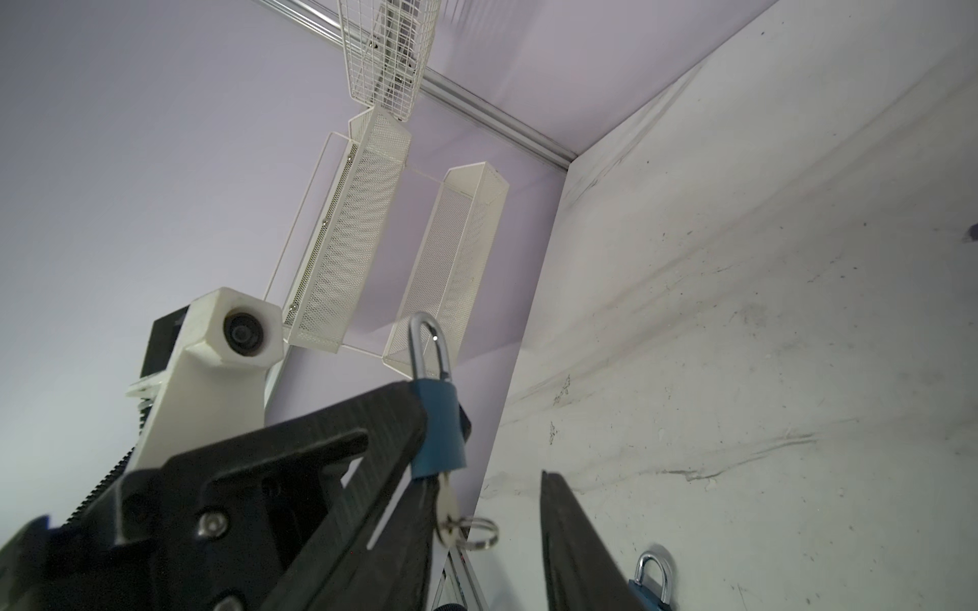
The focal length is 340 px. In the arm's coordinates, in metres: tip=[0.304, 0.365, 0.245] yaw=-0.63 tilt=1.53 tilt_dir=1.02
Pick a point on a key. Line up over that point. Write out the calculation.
Key: at (449, 503)
Spot straight below the gripper: (479, 491)
Error right in the image ≈ -0.008 m
Error up in the image ≈ -0.001 m
Image right, in the arm's axes = (cos(yaw), sin(yaw)) = (cos(-0.63), sin(-0.63)) = (0.808, -0.589)
Image up, in the arm's axes = (-sin(yaw), cos(yaw)) = (0.589, 0.808)
Move = error right × image right + error up × image up = -0.008 × (0.808, -0.589) + (-0.001) × (0.589, 0.808) = (-0.007, 0.004) m
Target = tip + move = (0.304, 0.365) + (-0.007, 0.004) = (0.297, 0.369) m
Length of the move = √((-0.007)² + 0.004²) = 0.008 m
Lined up before the move (within 0.02 m)? 0.008 < 0.02, so yes
